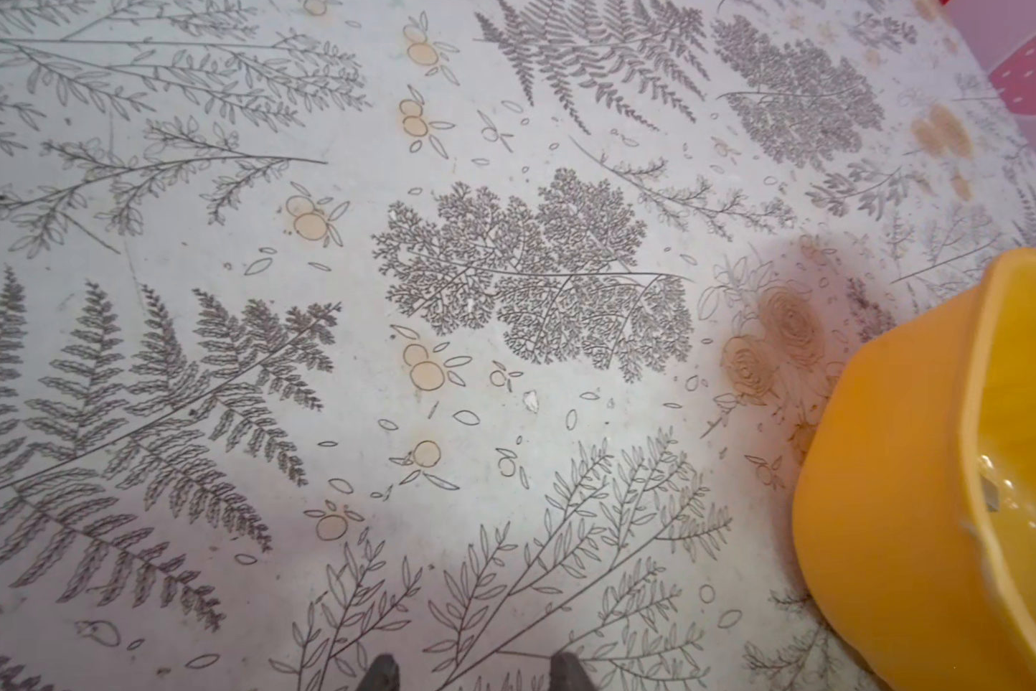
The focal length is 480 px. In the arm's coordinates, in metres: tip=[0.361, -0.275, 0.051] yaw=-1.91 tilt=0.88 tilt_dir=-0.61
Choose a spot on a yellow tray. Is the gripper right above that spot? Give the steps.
Yellow tray: pixel (989, 529)
Where the gripper would land: (426, 660)
Gap right in the picture ≈ 0.128 m
Gap up in the picture ≈ 0.028 m
Picture right, in the arm's axes = (cos(yaw), sin(yaw)) = (cos(-1.91), sin(-1.91)) = (-0.333, -0.943)
Picture up, in the arm's axes = (-sin(yaw), cos(yaw)) = (0.943, -0.333)
Move = gap right * picture right + gap up * picture up = 0.128 * (-0.333, -0.943) + 0.028 * (0.943, -0.333) = (-0.016, -0.130) m
New position = tip + move = (0.361, -0.275) + (-0.016, -0.130) = (0.345, -0.405) m
Length of the move = sqrt((-0.016)^2 + (-0.130)^2) = 0.131 m
Lined up (within 0.02 m)? 0.131 >= 0.02, so no
